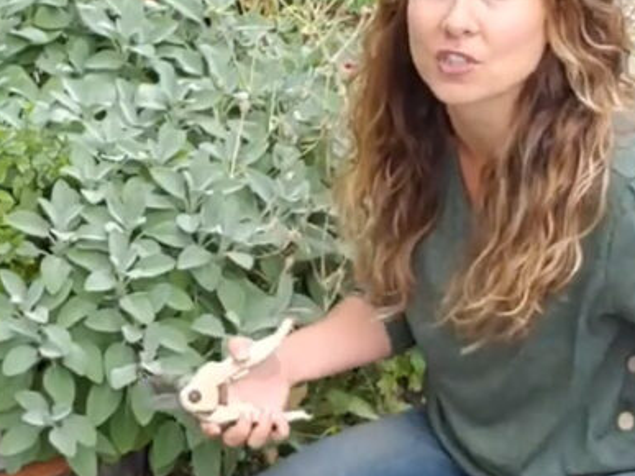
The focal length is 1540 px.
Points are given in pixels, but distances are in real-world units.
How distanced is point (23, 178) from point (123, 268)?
0.23 metres

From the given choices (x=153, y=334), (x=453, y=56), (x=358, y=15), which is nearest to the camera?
(x=453, y=56)

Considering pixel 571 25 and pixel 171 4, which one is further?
pixel 171 4

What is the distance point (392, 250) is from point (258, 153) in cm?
42

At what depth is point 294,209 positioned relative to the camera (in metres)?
2.40

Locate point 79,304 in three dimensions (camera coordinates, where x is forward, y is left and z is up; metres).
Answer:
(2.22, 0.34, -0.10)

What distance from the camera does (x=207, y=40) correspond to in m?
2.69

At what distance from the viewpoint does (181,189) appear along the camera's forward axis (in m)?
2.34

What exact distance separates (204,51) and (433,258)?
70cm

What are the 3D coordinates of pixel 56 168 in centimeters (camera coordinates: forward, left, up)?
(233, 40, 11)

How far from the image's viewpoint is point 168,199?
92.1 inches

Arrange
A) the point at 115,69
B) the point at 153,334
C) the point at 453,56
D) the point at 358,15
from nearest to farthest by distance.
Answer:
the point at 453,56
the point at 153,334
the point at 115,69
the point at 358,15

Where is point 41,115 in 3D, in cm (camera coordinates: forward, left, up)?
(241, 44, 19)

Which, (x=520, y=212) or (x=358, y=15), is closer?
(x=520, y=212)

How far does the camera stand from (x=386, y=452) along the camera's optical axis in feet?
7.50

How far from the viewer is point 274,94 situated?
2.52 m

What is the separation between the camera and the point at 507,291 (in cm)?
194

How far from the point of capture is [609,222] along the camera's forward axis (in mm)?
1895

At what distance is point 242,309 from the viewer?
2.29m

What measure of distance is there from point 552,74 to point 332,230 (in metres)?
0.61

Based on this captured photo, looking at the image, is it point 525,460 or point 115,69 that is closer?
point 525,460

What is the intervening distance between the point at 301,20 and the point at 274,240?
1.92 ft

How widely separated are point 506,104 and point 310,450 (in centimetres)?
66
